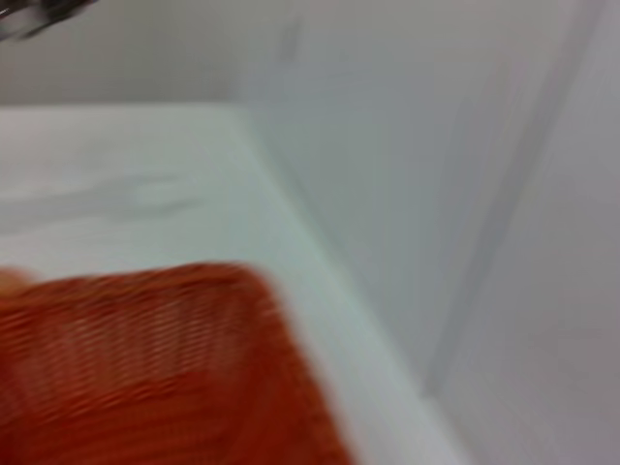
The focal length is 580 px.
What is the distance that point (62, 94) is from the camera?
1072mm

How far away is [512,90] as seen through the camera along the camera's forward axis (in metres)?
0.362

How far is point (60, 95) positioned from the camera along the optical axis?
1.069m
